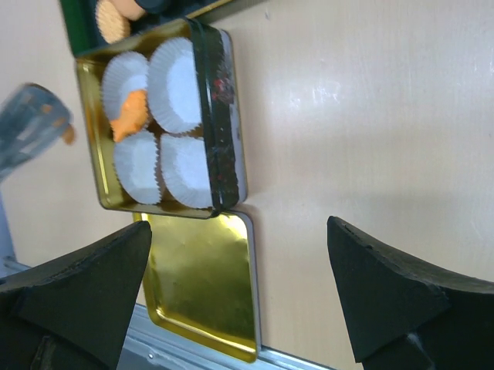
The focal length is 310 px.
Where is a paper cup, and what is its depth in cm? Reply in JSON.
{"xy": [174, 100], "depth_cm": 32.3}
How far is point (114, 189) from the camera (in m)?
0.363
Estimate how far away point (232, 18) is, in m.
0.278
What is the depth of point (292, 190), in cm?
28.4
